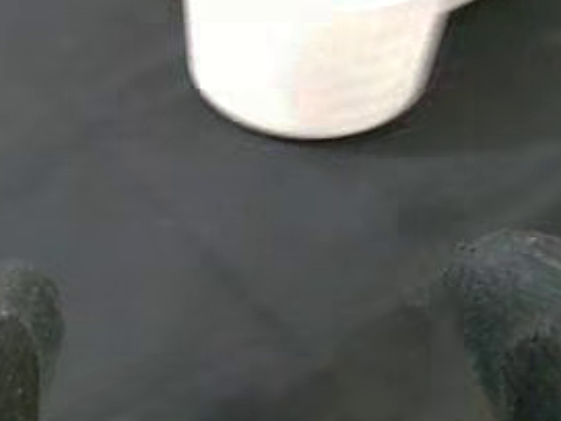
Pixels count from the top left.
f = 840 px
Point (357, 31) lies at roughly 18 centimeters from the camera.
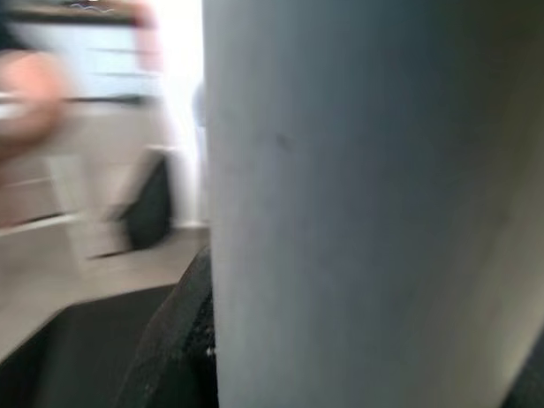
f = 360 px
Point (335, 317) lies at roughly 5 centimeters from the camera.
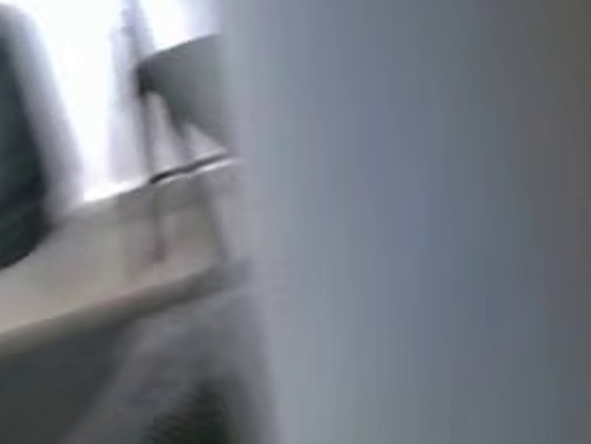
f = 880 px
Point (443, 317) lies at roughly 6 centimeters from the camera.
